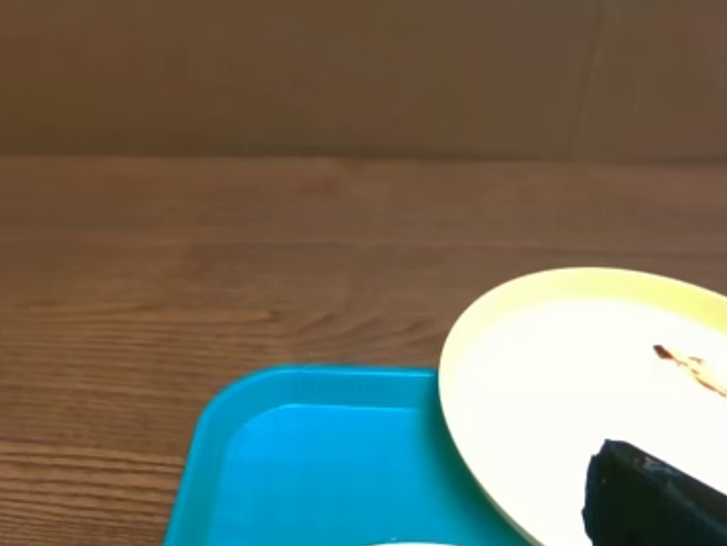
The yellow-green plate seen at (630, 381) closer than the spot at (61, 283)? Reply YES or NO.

YES

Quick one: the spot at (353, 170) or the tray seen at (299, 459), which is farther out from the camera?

the spot at (353, 170)

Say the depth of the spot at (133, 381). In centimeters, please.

33.8 cm

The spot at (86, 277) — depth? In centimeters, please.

42.0 cm

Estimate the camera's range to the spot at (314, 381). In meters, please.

0.319 m

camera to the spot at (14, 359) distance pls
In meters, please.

0.349 m

